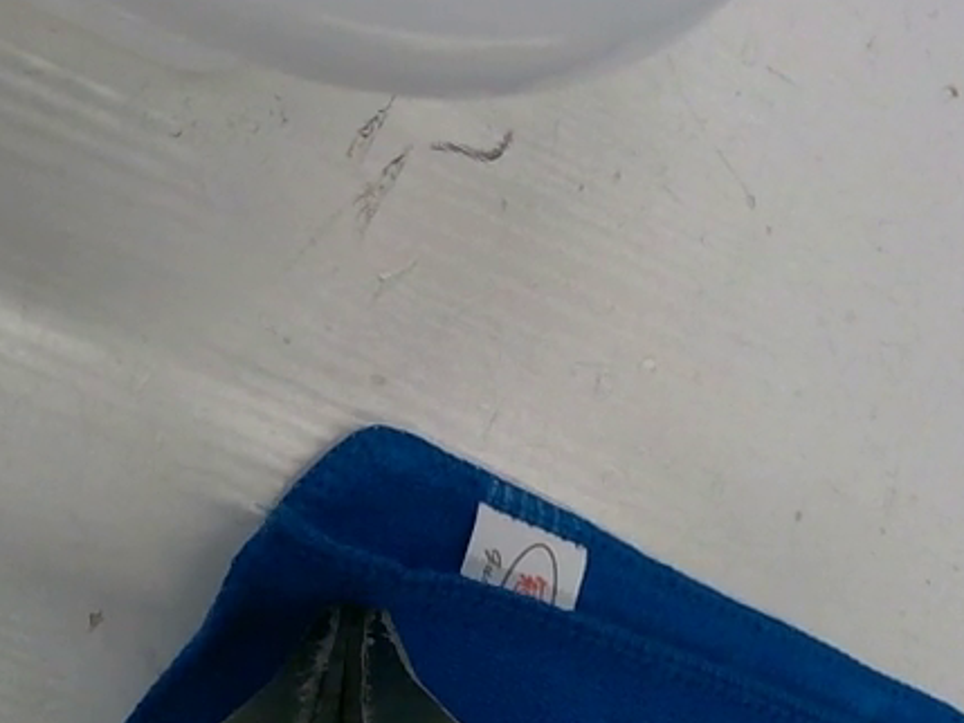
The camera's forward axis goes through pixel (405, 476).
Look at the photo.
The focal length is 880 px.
To reach the white label, what x, y, z offset in millimetres should be added to the fingertip position? Axes are the camera's: x right, y down, z forward.
Answer: [31, -8, 18]
